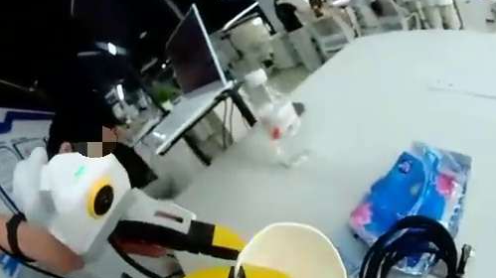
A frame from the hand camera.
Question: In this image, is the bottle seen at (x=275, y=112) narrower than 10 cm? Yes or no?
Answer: Yes

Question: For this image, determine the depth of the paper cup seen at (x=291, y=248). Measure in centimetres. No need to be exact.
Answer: 12 cm

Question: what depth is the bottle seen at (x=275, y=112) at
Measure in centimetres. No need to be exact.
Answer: 31 cm

